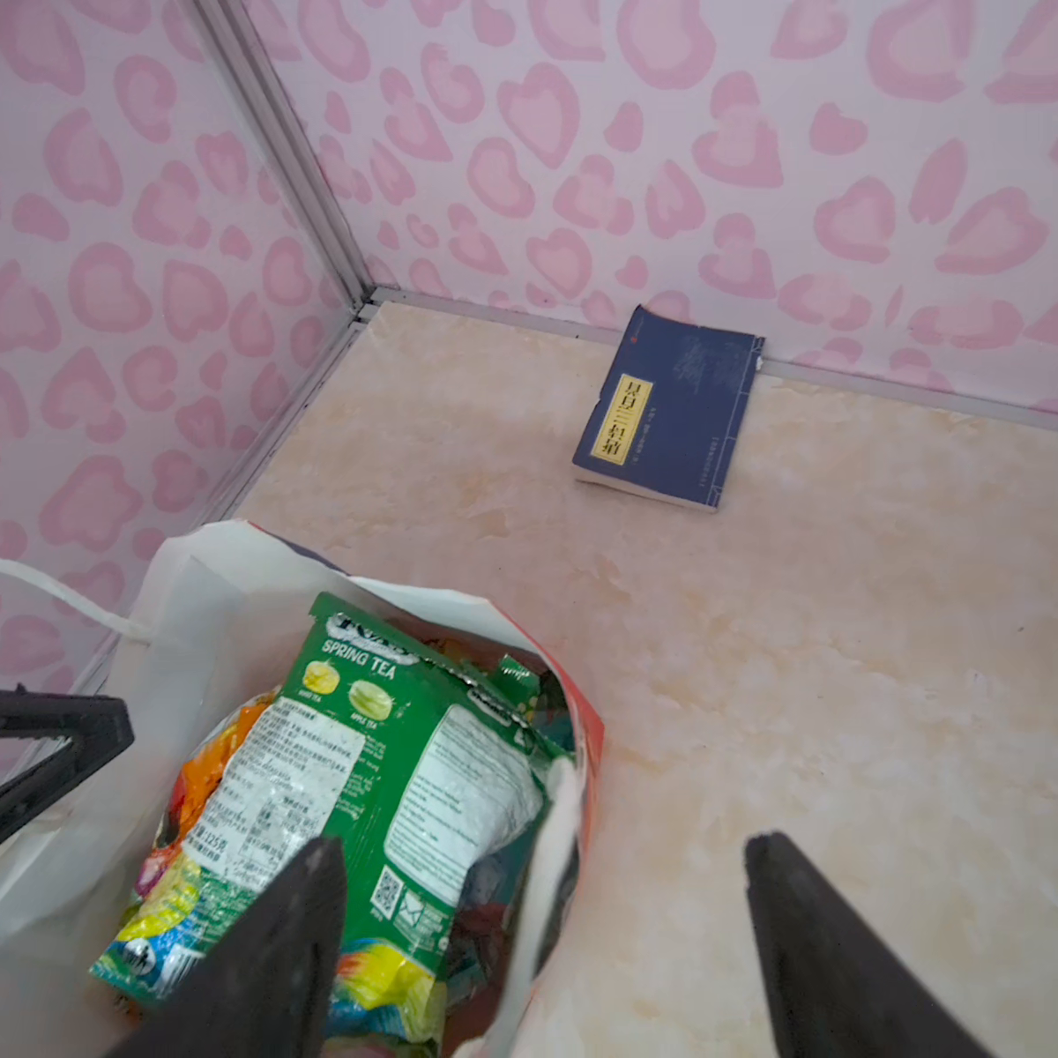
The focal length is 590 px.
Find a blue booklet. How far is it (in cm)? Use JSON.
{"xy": [665, 420], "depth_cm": 53.2}
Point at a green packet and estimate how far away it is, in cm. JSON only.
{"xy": [395, 758], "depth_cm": 22.6}
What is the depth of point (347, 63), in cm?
53.5
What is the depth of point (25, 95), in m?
0.44
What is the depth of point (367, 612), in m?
0.25
